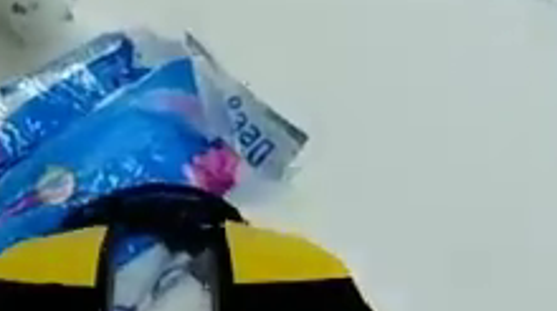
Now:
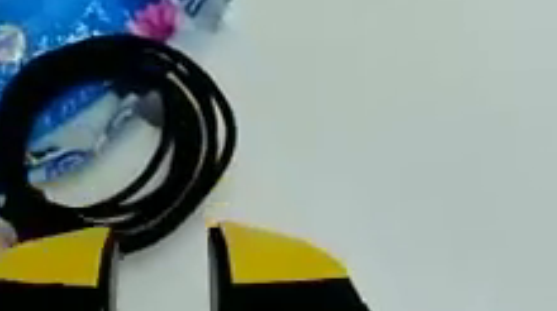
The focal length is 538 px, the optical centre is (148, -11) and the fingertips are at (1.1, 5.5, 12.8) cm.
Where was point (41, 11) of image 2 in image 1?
[94, 151]
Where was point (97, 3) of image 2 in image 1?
[154, 144]
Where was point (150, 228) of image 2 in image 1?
out of view
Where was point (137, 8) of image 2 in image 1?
[197, 153]
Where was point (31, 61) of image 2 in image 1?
[79, 208]
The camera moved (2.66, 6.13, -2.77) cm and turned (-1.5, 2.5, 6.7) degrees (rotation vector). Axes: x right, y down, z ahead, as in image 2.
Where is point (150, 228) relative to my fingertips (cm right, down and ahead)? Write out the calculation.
Same point in image 1: out of view, so can't triangulate
Depth by eye: about 19.9 cm
Right of the camera: about 0.1 cm
Down from the camera: about 9.5 cm
From the fingertips = (right, down, depth) - fingertips = (0.1, 9.5, 19.9) - (1.1, 5.5, 12.8) = (-1.0, 4.0, 7.1) cm
Is that point where the fingertips would close? no
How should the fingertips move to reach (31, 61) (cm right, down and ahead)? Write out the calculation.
Same point in image 1: (79, 208)
Lens distortion: too large to triangulate
Depth by eye: about 25.1 cm
Right of the camera: about -5.6 cm
Down from the camera: about 3.5 cm
From the fingertips = (right, down, depth) - fingertips = (-5.6, 3.5, 25.1) - (1.1, 5.5, 12.8) = (-6.7, -2.0, 12.3) cm
Is that point where the fingertips would close? no
